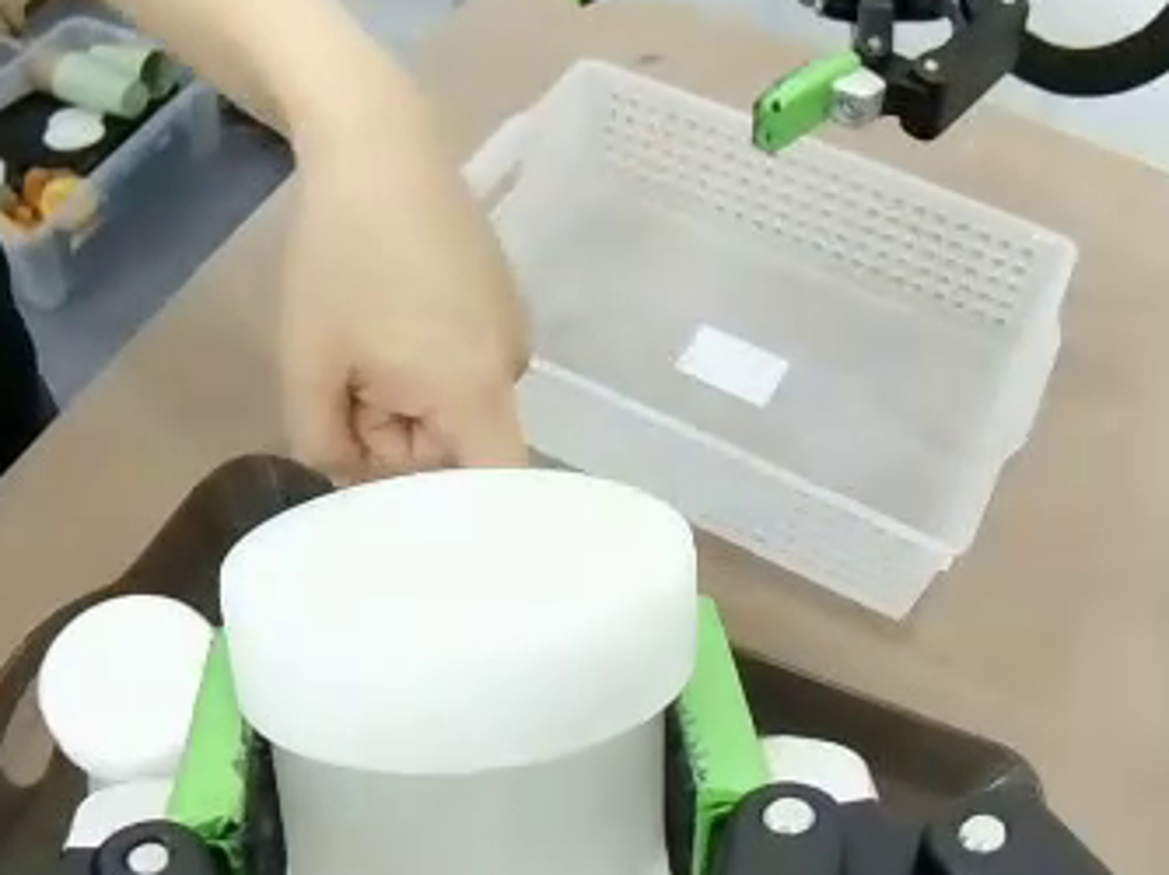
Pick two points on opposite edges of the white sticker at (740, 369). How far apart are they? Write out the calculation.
Real span: about 5.0 cm
Endpoints: (690, 344), (777, 388)
Span in pixels = sqrt((777 - 690)^2 + (388 - 344)^2) = 97 px
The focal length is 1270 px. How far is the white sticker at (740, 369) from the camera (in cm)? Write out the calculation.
Distance from the camera = focal length * real span / span in pixels = 1270 * 5.0 / 97 = 65.5 cm
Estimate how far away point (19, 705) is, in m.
0.495
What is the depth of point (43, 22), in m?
2.428
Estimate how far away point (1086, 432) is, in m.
0.588
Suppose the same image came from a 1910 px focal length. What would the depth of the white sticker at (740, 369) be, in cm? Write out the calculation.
Distance from the camera = focal length * real span / span in pixels = 1910 * 5.0 / 97 = 98.5 cm
